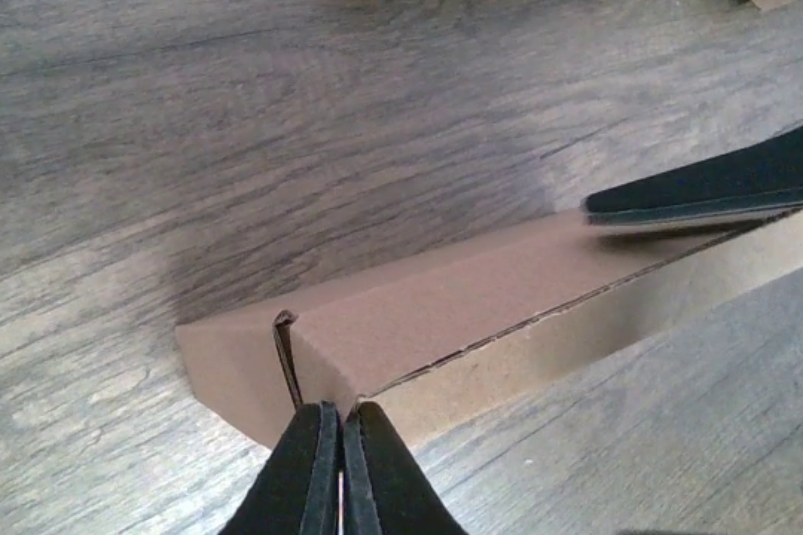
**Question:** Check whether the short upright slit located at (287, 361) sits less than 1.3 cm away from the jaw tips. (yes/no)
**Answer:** No.

